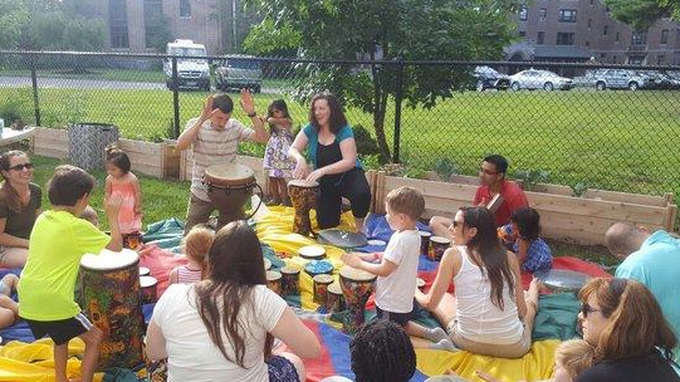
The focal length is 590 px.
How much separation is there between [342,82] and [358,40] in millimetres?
582

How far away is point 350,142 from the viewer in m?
5.93

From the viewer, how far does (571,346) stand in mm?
2725

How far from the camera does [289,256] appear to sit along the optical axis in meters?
5.45

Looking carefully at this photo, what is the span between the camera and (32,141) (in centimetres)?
942

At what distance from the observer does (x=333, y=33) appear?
7597 millimetres

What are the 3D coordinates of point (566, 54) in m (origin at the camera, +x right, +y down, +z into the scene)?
(23.46, -14.14, 61.13)

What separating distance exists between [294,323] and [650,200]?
4914mm

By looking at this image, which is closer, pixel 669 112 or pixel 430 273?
pixel 430 273

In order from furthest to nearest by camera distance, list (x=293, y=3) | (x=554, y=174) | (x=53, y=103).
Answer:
(x=53, y=103) > (x=554, y=174) > (x=293, y=3)

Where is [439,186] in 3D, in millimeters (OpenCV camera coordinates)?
(1074, -48, 6373)

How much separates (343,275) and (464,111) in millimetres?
13431

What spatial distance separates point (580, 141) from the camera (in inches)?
495

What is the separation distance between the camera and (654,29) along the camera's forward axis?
5977 centimetres

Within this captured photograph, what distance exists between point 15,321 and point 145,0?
49749 mm

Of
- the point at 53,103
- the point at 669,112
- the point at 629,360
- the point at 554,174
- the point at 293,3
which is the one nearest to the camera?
the point at 629,360

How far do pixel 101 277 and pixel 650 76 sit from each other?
28.7 m

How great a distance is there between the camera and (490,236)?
3.52m

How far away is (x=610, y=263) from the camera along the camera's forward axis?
5506 mm

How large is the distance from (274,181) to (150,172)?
2399 millimetres

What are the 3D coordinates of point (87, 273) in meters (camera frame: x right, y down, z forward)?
(-1.46, 0.48, 3.39)

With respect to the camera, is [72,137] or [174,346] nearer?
[174,346]

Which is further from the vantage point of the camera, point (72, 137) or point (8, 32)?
point (8, 32)
